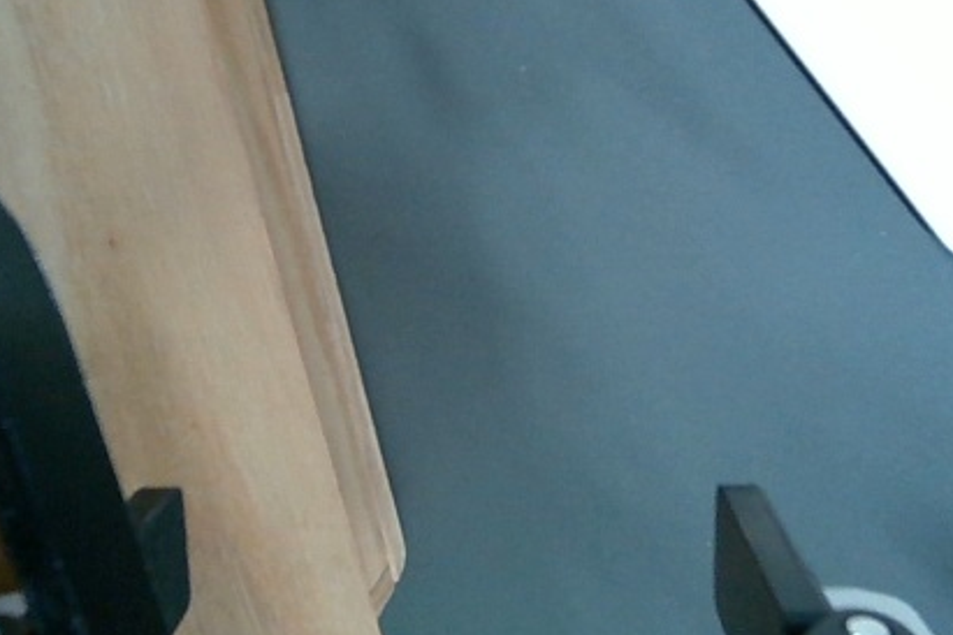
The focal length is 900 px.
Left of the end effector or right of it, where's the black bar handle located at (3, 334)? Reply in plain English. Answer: Left for the black bar handle located at (3, 334).
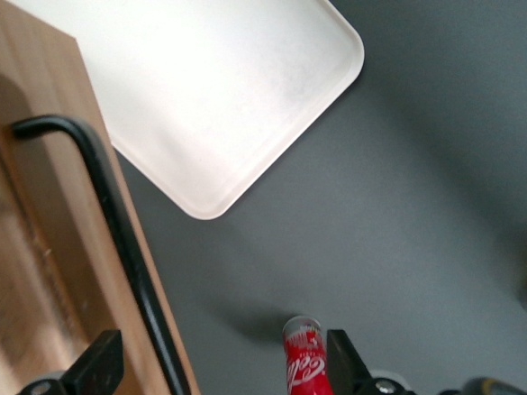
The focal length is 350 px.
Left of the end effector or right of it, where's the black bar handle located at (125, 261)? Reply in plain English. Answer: Left for the black bar handle located at (125, 261).
